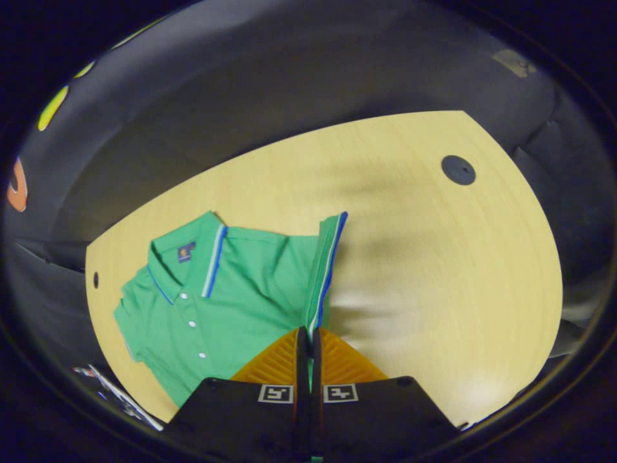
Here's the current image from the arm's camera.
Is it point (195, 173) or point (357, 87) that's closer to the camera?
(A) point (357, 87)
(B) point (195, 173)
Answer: (A) point (357, 87)
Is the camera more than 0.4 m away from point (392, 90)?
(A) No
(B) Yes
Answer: (A) No
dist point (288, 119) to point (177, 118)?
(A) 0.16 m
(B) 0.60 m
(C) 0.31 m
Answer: (A) 0.16 m
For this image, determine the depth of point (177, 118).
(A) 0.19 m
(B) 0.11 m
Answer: (A) 0.19 m
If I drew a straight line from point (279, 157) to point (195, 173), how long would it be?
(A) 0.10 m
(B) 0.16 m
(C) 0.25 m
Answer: (B) 0.16 m
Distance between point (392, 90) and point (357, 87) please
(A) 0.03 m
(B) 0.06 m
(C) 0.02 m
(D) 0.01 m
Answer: (B) 0.06 m
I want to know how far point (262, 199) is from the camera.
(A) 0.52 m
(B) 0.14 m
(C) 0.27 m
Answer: (C) 0.27 m
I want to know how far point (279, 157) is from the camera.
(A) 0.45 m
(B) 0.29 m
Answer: (B) 0.29 m
